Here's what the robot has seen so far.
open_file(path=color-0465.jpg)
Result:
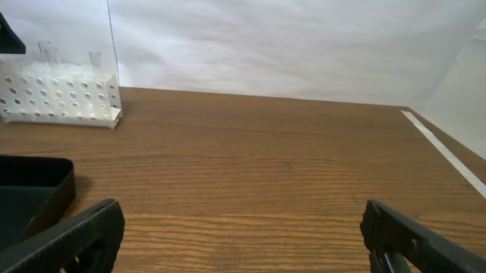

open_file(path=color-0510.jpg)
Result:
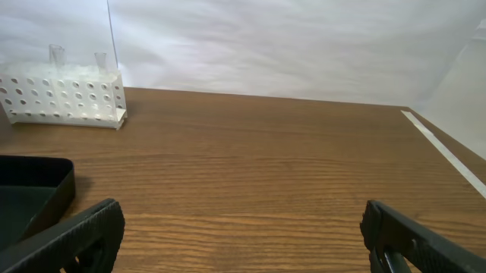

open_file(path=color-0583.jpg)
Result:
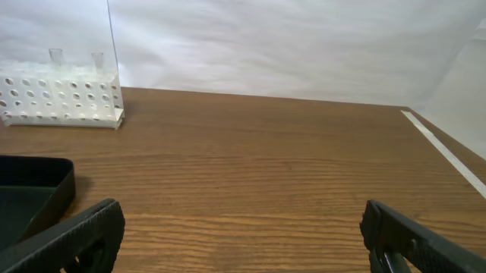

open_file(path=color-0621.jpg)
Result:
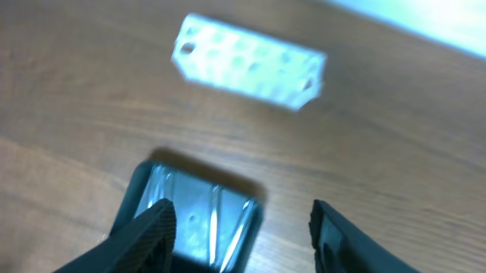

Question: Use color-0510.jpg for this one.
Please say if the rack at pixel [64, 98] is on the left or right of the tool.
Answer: Left.

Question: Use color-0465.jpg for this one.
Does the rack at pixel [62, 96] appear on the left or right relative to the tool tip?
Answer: Left.

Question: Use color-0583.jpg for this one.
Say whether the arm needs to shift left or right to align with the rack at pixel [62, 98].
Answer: Left.

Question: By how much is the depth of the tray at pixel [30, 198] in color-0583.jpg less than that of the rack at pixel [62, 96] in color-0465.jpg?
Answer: 108 millimeters.

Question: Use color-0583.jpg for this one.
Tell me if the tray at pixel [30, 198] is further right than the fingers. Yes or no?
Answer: No.

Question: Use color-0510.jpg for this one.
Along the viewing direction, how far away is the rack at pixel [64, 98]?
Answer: ~406 millimeters.

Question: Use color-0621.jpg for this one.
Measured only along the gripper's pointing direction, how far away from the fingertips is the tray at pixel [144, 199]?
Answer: ~198 millimeters.

